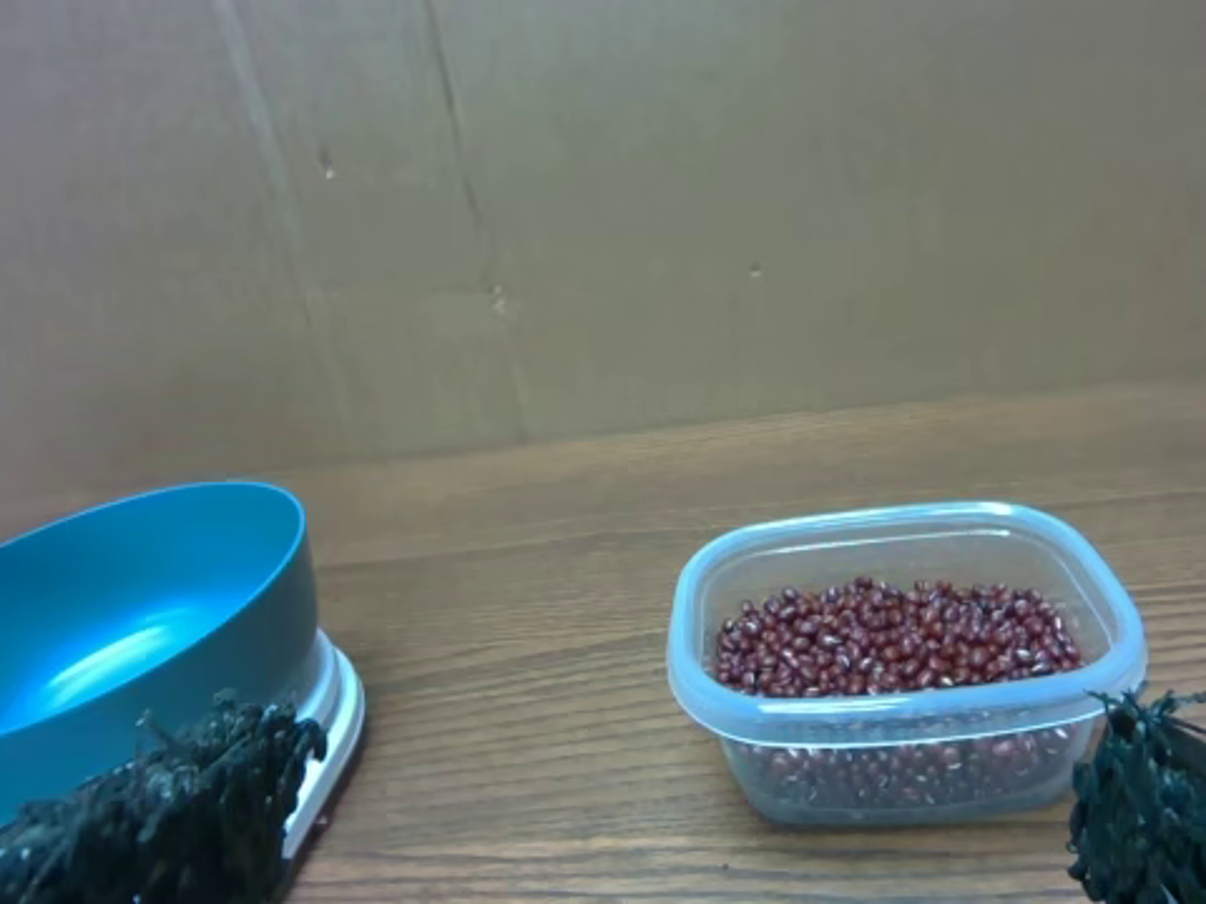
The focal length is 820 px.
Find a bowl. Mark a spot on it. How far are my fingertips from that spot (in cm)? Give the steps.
Where the fingertips would meet: pixel (699, 747), depth ≈ 9.5 cm
Bowl: pixel (956, 754), depth ≈ 25.4 cm
Forward = object depth − fingertip depth = 25.4 − 9.5 = 15.9 cm
Right of the fingertips ≈ 8.0 cm
Down from the fingertips ≈ 6.1 cm
Distance = √(forward² + right² + down²) = √(15.9² + 8.0² + 6.1²) = 18.8 cm
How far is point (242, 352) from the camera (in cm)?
62.1
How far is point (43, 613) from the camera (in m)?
0.360
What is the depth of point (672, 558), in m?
0.463
